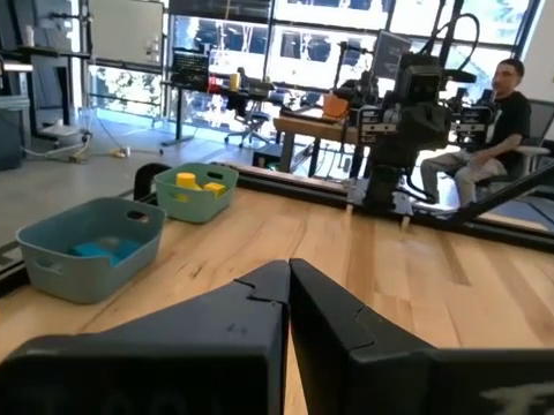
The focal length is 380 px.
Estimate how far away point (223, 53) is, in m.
4.413
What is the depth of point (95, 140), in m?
4.319
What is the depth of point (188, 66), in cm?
436.3
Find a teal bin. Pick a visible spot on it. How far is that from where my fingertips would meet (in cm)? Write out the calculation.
Where the fingertips would meet: at (286, 277), depth ~ 11.0 cm
Teal bin: at (77, 274), depth ~ 35.0 cm
Ahead = object depth - fingertip depth = 35.0 - 11.0 = 24.0 cm
Right of the fingertips ~ -17.4 cm
Down from the fingertips ~ 4.1 cm
Distance = sqrt(ahead**2 + right**2 + down**2) = sqrt(24.0**2 + (-17.4)**2 + 4.1**2) = 29.9 cm
